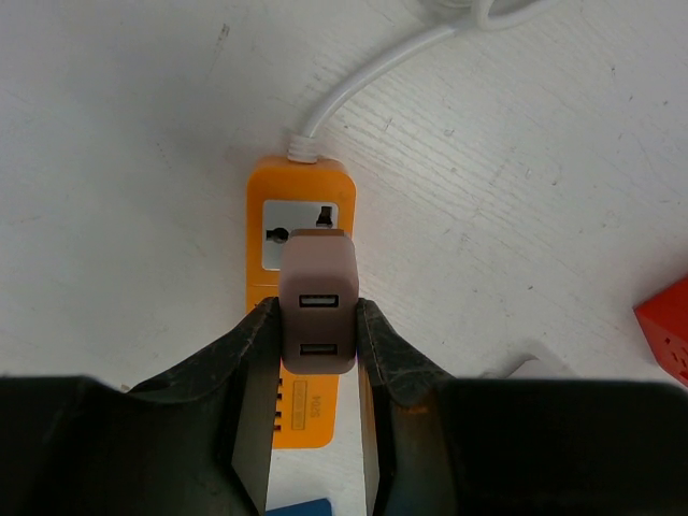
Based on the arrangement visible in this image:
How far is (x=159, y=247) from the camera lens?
0.221 m

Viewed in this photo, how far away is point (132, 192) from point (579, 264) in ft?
0.830

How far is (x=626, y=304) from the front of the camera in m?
0.264

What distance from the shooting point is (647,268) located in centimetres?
25.5

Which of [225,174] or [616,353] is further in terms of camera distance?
[616,353]

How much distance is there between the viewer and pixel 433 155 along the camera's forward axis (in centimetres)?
21.7

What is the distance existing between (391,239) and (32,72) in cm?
18.7

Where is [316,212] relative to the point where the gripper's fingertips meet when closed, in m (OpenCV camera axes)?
(-0.003, -0.039, 0.041)

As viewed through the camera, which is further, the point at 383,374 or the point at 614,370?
the point at 614,370

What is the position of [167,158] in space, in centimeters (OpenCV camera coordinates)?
(-8.2, -5.1, 20.5)

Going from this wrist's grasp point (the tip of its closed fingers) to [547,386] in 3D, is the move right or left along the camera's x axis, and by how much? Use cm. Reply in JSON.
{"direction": "right", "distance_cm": 2.2}

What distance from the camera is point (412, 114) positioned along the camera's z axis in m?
0.209

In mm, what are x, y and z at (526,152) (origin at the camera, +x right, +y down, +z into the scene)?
(100, -58, 221)

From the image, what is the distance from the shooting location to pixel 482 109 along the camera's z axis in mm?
211

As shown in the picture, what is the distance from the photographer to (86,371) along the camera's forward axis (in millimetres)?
244

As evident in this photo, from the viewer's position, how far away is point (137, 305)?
232mm

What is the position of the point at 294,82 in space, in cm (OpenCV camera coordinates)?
(-2.0, -8.5, 19.8)

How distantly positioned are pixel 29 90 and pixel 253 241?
0.399 ft

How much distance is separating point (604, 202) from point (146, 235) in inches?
9.91

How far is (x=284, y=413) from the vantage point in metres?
0.075

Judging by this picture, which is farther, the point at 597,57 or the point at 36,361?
the point at 36,361

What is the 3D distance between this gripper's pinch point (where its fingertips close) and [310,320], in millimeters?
16

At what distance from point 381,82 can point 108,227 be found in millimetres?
155

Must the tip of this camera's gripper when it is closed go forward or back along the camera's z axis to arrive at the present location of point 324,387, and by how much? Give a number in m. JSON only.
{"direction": "forward", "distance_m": 0.060}

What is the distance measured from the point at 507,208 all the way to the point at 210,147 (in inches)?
6.32

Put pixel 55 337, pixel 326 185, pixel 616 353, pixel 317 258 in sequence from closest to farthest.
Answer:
pixel 317 258 → pixel 326 185 → pixel 55 337 → pixel 616 353

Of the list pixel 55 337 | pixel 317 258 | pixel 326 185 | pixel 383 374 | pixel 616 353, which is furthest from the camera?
pixel 616 353
